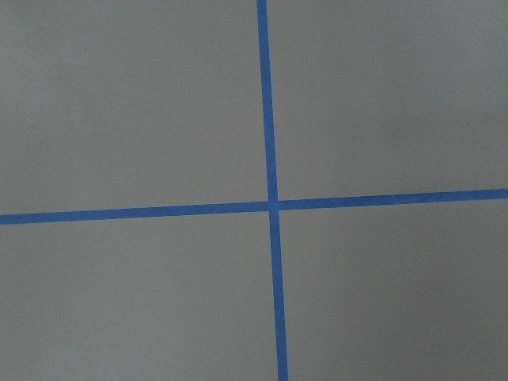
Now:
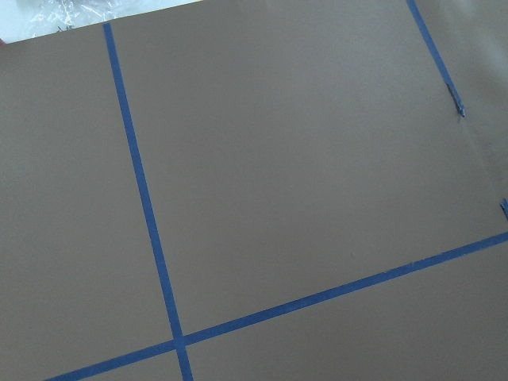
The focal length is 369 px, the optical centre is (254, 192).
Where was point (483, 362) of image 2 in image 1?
out of view
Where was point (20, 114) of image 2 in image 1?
out of view
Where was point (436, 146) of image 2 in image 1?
out of view
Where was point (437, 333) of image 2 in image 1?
out of view
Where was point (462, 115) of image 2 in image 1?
out of view
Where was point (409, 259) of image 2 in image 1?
out of view
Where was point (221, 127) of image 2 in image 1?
out of view
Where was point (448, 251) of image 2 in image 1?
out of view
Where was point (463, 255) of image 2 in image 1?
out of view
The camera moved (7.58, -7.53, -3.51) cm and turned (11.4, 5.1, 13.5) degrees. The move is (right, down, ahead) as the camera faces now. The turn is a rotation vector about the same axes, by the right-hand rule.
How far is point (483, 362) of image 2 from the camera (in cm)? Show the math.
In image 1: out of view, so can't triangulate
Estimated depth ≈ 39.3 cm
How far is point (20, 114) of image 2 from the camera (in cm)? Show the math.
In image 1: out of view, so can't triangulate
Estimated depth ≈ 43.5 cm
